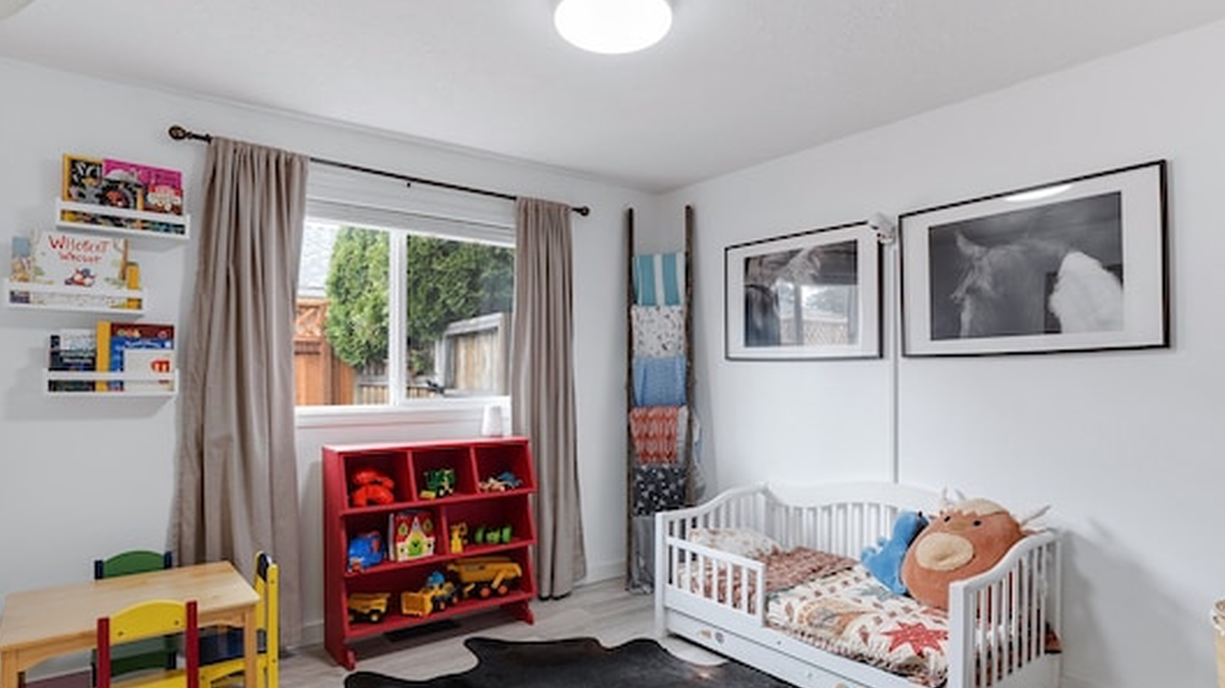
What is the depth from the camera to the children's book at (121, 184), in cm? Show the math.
Opposite edges: (121, 161), (122, 209)
Physical size parallel to the image plane: about 19.3 cm
Apparent size = sqrt((122 - 121)^2 + (209 - 161)^2) = 48 px
Focal length: about 710 px
Depth = focal length * physical size / apparent size = 710 * 19.3 / 48 = 285.5 cm
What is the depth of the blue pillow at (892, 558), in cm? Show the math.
Opposite edges: (917, 511), (894, 595)
Physical size parallel to the image plane: about 38.6 cm
Apparent size = sqrt((917 - 894)^2 + (595 - 511)^2) = 87 px
Depth = focal length * physical size / apparent size = 710 * 38.6 / 87 = 315.0 cm
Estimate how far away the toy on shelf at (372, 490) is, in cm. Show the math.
Opposite edges: (349, 493), (395, 494)
Physical size parallel to the image plane: about 21.5 cm
Apparent size = sqrt((395 - 349)^2 + (494 - 493)^2) = 46 px
Depth = focal length * physical size / apparent size = 710 * 21.5 / 46 = 331.8 cm
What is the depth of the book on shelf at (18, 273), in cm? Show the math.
Opposite edges: (20, 235), (19, 304)
Physical size parallel to the image plane: about 25.9 cm
Apparent size = sqrt((20 - 19)^2 + (304 - 235)^2) = 69 px
Depth = focal length * physical size / apparent size = 710 * 25.9 / 69 = 266.5 cm
